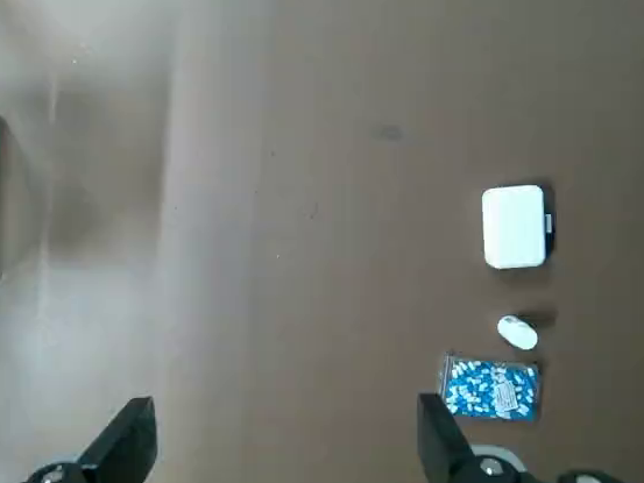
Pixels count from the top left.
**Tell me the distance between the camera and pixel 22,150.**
The camera is separated from pixel 22,150 by 0.619 m.

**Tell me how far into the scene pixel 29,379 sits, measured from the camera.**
The distance between the lens and pixel 29,379 is 0.648 m.

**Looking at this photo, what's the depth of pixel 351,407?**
The distance from the camera to pixel 351,407 is 0.655 m.

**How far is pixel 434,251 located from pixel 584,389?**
The actual distance between pixel 434,251 and pixel 584,389 is close to 0.299 m.

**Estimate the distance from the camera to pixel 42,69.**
Pixel 42,69 is at a depth of 0.610 m.

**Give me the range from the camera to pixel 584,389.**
The z-distance from the camera to pixel 584,389 is 0.655 m.

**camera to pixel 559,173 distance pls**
Judging by eye, pixel 559,173 is 0.628 m from the camera.

